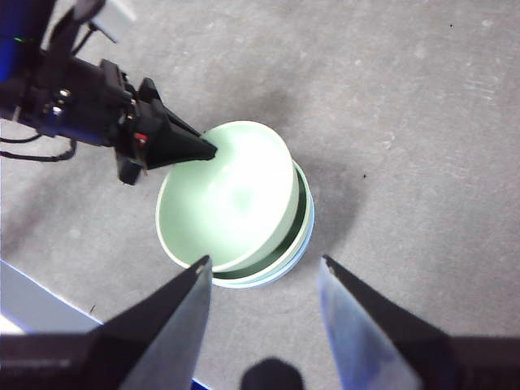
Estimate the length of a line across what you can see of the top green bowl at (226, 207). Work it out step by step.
Real size ~ 13.3 cm
Opposite edges: (173, 259), (284, 144)
Size in pixels = sqrt((284 - 173)**2 + (259 - 144)**2) = 160 px
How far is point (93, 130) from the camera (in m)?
0.292
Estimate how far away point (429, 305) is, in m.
0.324
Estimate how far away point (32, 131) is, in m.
0.570
